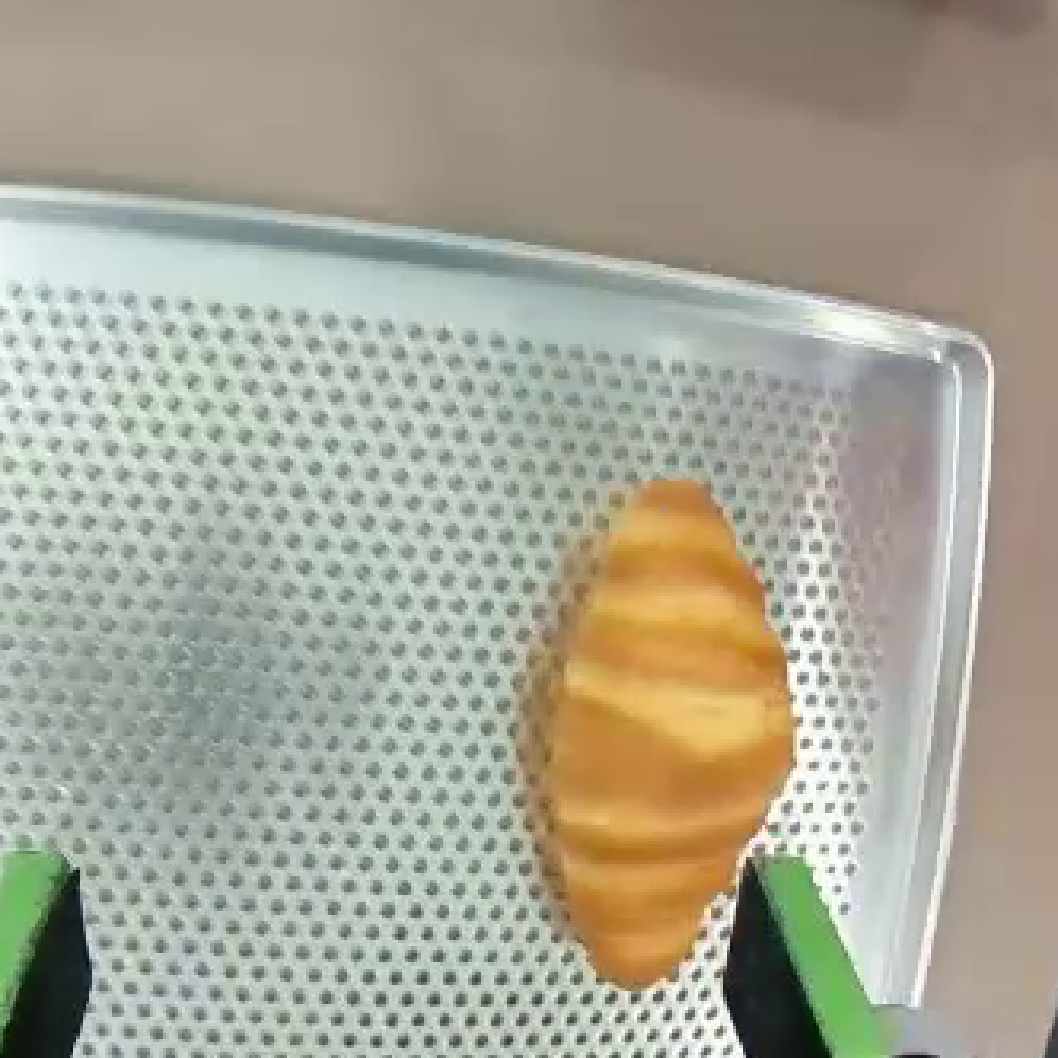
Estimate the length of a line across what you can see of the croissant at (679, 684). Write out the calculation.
True size ≈ 12.0 cm
Edge pixels: (579, 942), (735, 544)
Apparent size = √((735 − 579)² + (942 − 544)²) = 427 px
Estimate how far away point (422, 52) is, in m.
0.325
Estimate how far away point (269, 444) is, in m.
0.318
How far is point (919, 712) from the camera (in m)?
0.356
